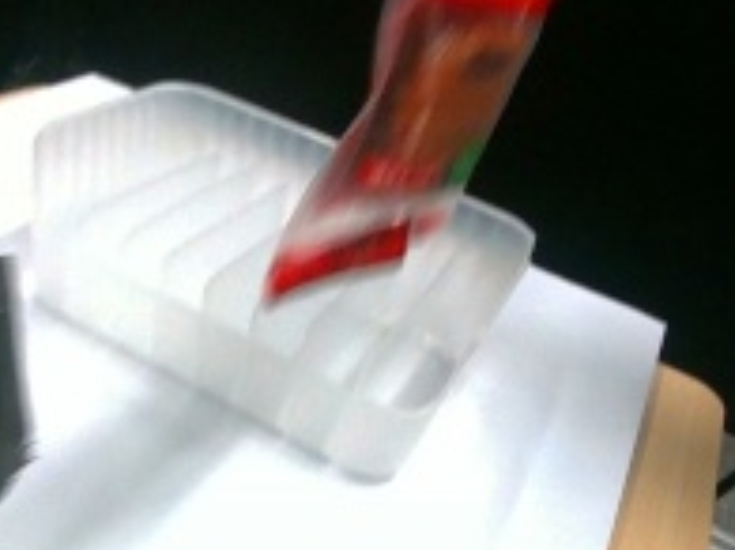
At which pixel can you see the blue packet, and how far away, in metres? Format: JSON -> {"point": null, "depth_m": null}
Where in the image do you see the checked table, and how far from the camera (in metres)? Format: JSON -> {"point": null, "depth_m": null}
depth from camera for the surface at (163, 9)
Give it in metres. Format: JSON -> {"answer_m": 1.266}
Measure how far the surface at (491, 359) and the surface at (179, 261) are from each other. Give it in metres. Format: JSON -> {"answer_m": 0.202}
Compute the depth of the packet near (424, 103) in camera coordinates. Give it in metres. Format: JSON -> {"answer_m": 0.214}
